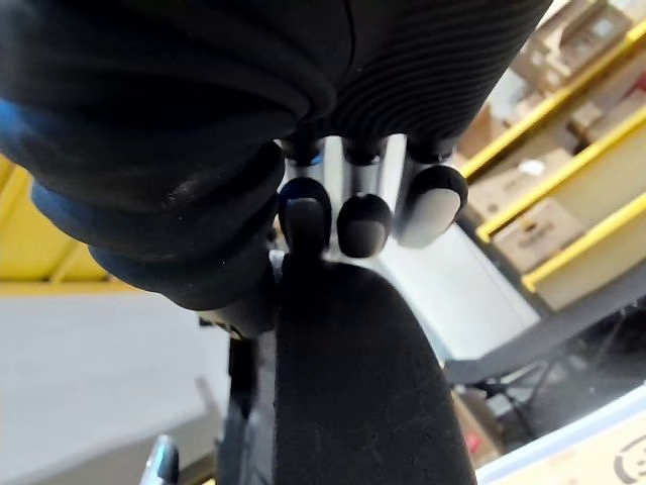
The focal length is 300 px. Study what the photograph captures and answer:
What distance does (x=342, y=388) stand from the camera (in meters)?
0.082

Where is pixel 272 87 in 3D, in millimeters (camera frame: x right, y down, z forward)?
(-8, -31, 57)

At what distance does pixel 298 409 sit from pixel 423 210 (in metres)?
0.081

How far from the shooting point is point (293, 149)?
10.2 centimetres

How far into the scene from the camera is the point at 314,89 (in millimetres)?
64

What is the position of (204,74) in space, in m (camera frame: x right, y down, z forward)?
(-0.018, -0.029, 0.048)

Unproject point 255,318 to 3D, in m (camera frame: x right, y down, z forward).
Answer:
(-0.022, 0.022, 0.108)

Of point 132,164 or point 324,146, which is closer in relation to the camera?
point 132,164

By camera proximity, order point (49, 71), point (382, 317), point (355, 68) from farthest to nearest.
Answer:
1. point (382, 317)
2. point (355, 68)
3. point (49, 71)

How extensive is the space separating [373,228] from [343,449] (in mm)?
69

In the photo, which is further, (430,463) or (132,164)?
(430,463)

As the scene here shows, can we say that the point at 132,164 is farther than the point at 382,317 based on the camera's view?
No

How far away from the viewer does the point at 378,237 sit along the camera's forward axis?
114mm

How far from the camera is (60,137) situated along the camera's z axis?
47 mm

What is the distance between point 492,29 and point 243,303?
92 millimetres

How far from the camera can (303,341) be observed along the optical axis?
9.1 centimetres

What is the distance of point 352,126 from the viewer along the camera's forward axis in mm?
91

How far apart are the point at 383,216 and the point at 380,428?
0.067m

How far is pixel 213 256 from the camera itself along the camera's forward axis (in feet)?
0.257

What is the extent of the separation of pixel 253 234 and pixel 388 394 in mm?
55

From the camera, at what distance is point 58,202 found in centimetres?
6.2

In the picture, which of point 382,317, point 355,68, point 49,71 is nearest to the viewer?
point 49,71
